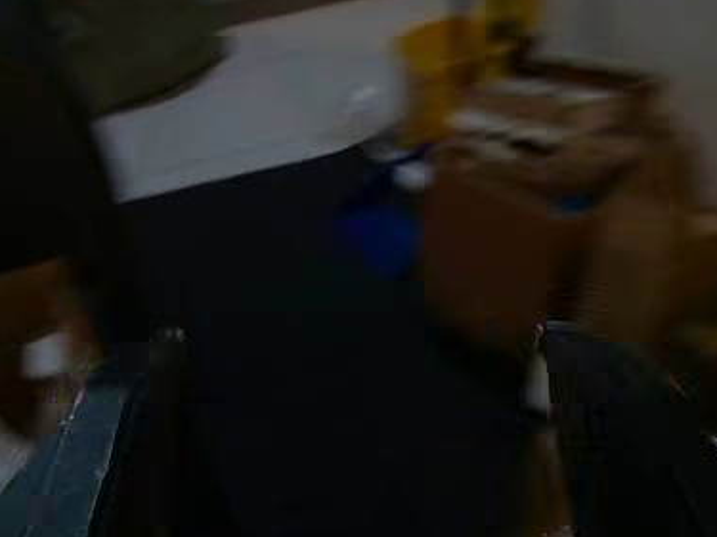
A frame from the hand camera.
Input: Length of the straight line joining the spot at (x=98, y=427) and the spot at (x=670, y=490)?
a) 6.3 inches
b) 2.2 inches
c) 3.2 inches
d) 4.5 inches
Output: b)
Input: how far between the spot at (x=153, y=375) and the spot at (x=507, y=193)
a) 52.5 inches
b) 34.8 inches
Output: b)
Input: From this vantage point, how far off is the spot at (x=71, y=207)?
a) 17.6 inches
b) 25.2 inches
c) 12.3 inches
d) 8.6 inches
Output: a)
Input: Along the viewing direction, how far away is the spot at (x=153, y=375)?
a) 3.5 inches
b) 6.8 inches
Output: a)
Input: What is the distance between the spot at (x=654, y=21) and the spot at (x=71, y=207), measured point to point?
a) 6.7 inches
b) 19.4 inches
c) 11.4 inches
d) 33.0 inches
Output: d)
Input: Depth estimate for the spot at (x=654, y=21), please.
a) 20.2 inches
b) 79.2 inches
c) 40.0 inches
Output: c)
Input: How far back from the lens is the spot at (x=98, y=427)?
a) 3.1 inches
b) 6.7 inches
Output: a)
